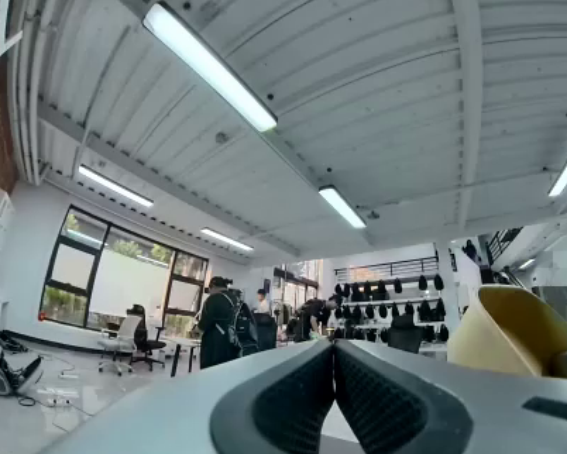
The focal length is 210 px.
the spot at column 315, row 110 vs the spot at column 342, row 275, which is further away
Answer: spot at column 342, row 275
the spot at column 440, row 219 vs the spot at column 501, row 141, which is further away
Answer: spot at column 440, row 219
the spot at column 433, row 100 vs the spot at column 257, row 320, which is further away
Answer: spot at column 257, row 320
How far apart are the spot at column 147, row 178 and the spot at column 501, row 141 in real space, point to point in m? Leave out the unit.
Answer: 4.86
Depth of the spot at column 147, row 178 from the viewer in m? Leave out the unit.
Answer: 3.11
